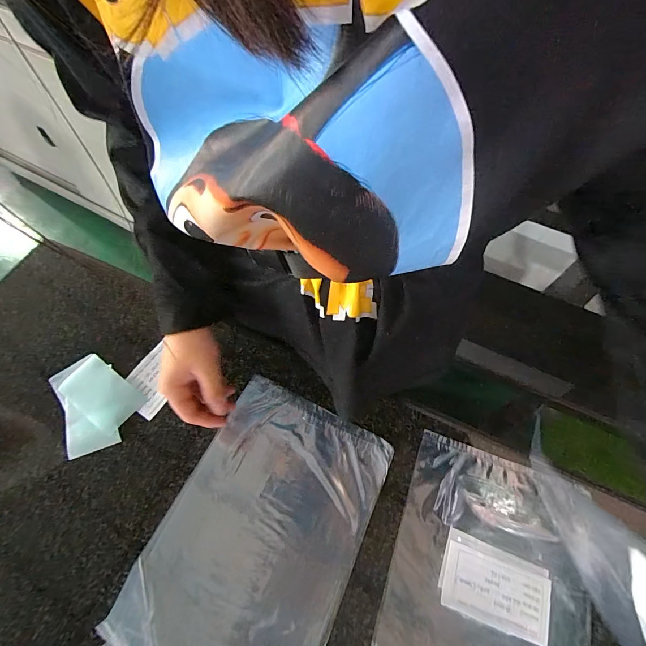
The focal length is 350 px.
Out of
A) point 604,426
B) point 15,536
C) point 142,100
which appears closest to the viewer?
point 142,100

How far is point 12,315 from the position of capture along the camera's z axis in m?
0.501

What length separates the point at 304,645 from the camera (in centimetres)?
34.0

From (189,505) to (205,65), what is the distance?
0.407 m

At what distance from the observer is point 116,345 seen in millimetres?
480

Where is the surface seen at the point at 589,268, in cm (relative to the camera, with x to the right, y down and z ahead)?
(18.4, -3.7, 24.5)

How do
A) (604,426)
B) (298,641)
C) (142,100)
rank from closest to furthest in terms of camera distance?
(142,100) → (604,426) → (298,641)

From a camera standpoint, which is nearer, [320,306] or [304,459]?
[320,306]

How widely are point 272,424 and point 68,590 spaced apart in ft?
0.826

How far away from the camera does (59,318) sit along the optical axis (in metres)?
0.507

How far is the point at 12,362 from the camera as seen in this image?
47.5 centimetres

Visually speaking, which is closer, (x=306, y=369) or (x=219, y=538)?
(x=219, y=538)

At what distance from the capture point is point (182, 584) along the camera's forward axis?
365 mm

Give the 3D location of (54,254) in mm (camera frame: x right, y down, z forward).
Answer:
(-424, -108, 559)

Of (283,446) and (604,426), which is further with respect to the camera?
(283,446)

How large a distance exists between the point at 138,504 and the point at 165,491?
0.030 m

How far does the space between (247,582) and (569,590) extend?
0.333m

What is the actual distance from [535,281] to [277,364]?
317mm

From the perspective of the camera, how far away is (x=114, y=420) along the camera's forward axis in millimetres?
432

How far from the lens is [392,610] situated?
35.4 cm

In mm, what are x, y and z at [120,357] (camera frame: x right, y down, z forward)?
(-269, 46, 472)

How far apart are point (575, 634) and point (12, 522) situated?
23.26 inches

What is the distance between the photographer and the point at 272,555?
1.244 feet
